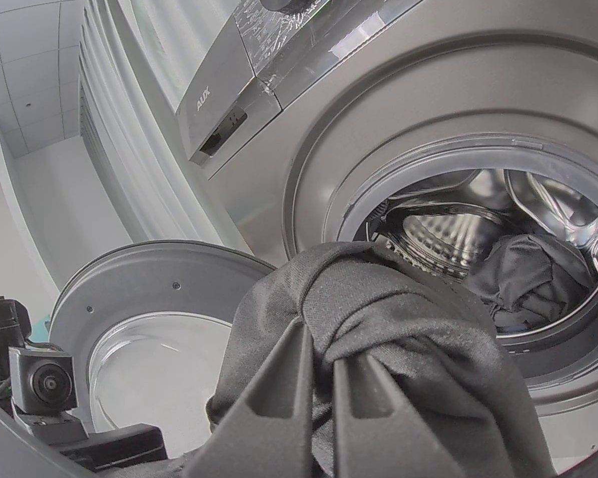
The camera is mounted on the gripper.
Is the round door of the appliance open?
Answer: Yes, it is open.
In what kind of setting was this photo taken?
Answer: The photo was taken indoors, in a room with pale curtains and a panelled ceiling.
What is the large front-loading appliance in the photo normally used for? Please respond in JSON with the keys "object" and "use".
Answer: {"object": "washing machine", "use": "washing clothes and other laundry"}
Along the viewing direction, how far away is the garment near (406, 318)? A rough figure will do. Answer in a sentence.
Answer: The garment near (406, 318) appears at a camera distance of 7 cm.
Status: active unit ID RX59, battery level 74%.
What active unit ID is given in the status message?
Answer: The active unit ID is RX59.
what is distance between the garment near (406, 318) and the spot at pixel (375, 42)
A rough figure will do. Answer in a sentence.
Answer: Measured point to point, the garment near (406, 318) and the spot at pixel (375, 42) are 17 cm apart.
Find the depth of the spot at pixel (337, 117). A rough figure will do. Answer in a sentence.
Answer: The spot at pixel (337, 117) appears at a camera distance of 20 cm.
